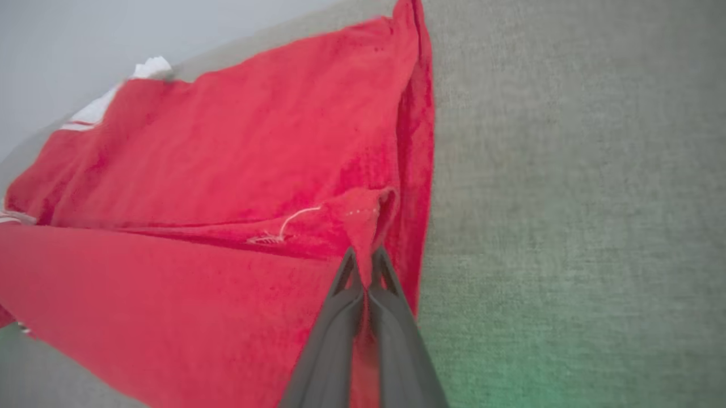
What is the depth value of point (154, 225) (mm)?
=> Roughly 176 mm from the viewpoint.
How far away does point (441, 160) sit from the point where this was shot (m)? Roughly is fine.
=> Approximately 0.13 m.
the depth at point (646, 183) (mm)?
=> About 100 mm.
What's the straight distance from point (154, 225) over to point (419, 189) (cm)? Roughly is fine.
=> Around 17 cm.
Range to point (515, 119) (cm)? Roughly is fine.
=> I'd say 13 cm.
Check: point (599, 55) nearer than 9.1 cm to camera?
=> Nope
